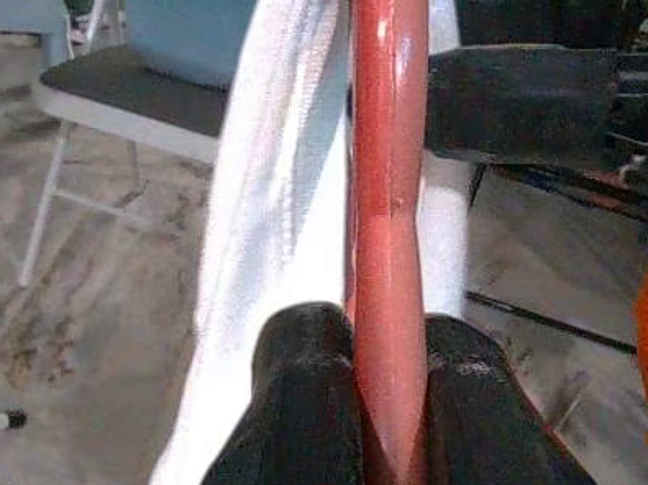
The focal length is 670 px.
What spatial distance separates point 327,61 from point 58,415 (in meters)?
0.988

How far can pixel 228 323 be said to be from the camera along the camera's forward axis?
12.6cm

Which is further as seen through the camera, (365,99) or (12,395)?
(12,395)

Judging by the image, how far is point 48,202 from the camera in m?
1.170

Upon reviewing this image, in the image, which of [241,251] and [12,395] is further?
[12,395]

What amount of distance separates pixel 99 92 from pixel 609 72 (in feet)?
3.214

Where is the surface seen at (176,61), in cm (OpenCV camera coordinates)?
(-24.5, -29.9, 113.4)

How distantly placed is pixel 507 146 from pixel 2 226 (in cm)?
132.2

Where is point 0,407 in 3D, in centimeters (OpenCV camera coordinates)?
(-47.9, 24.4, 97.1)

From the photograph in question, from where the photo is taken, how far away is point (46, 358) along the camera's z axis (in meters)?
1.063

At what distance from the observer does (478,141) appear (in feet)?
0.541

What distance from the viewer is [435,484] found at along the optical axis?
0.065 meters

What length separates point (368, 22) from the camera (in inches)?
3.61

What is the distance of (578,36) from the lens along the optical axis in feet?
0.641

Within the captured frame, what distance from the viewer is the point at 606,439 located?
3.918ft

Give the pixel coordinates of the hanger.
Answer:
[389,233]

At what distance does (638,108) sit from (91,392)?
1009 mm

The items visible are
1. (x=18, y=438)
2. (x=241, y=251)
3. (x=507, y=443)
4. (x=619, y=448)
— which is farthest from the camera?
(x=619, y=448)
